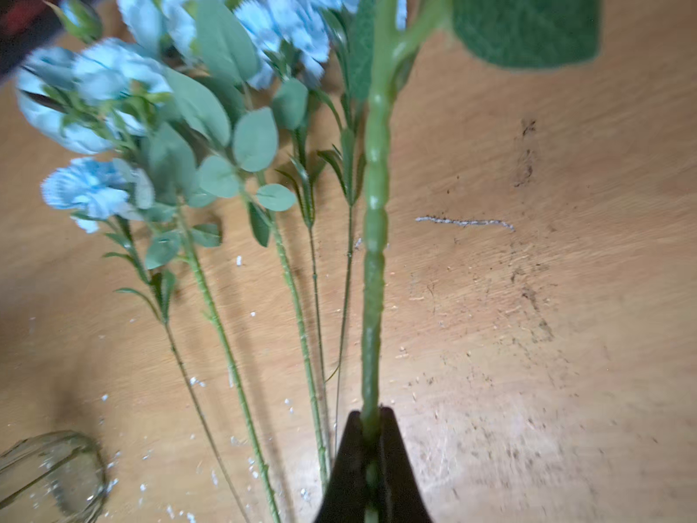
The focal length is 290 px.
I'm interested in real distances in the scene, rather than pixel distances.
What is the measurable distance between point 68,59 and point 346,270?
29.8 cm

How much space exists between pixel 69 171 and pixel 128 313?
130mm

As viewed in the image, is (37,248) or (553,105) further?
(37,248)

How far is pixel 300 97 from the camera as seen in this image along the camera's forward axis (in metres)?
0.197

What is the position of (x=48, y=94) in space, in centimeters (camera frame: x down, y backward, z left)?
(-13.3, -26.2, 25.7)

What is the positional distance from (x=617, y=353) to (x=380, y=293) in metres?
0.179

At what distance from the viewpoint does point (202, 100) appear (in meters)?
0.198

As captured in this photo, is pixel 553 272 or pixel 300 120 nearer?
pixel 553 272

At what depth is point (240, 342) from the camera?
25.8cm

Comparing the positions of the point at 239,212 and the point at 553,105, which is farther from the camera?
the point at 239,212

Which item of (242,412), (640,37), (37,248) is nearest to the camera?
(640,37)

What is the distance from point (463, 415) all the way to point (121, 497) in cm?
34.2

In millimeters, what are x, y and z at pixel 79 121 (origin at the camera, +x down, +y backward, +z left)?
(-119, -277, 245)

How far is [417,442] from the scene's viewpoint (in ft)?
0.673

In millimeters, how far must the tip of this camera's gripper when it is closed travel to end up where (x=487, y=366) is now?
130

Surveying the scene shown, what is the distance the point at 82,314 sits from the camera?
1.075ft

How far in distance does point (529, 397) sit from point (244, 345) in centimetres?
21.9

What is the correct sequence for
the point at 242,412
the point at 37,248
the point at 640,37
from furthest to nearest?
the point at 37,248, the point at 242,412, the point at 640,37

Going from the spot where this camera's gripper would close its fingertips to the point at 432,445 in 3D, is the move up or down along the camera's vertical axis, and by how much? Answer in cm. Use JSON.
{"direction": "down", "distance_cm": 6.9}

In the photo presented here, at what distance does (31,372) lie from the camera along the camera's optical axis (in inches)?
13.93

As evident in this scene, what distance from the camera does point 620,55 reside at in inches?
6.59

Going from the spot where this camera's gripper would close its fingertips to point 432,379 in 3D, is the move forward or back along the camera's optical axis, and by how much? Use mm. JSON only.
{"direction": "forward", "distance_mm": 107}

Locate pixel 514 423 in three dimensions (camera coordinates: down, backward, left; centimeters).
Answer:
(9.7, -18.4, -10.7)

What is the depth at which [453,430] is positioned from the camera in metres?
0.197

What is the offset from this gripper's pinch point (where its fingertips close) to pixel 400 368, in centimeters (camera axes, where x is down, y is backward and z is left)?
(2.2, -11.5, -3.3)

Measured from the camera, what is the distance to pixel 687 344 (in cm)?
15.6

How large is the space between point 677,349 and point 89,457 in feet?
1.599
